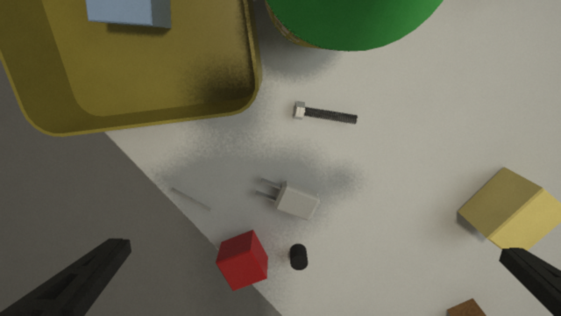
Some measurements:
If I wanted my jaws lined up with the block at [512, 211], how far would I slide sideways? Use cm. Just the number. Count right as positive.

16.5

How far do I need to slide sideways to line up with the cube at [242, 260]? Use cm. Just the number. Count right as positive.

-4.3

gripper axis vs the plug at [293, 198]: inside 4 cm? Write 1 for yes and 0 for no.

0

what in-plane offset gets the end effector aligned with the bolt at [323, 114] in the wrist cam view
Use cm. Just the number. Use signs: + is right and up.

(2.2, 0.4)

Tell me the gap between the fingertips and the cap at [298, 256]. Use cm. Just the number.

20.1

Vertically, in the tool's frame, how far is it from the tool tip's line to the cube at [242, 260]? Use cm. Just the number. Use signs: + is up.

-11.4

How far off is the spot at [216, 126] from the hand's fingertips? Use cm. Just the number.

18.9

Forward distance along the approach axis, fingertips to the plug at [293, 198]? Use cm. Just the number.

16.3

